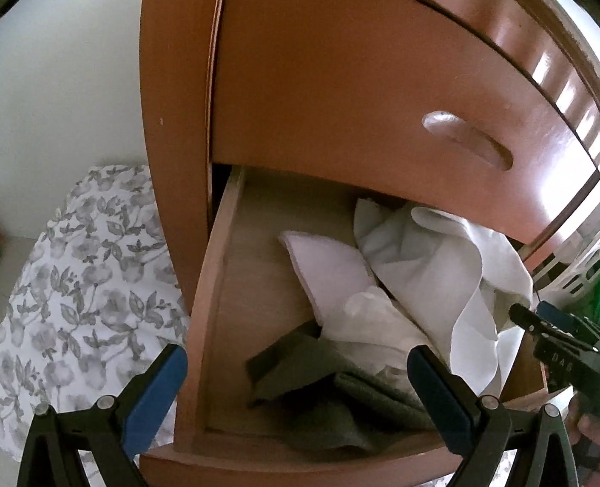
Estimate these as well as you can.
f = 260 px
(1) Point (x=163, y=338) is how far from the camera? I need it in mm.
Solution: 320 millimeters
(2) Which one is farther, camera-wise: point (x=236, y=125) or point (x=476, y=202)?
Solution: Point (x=476, y=202)
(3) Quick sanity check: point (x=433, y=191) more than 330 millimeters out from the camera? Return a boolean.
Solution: False
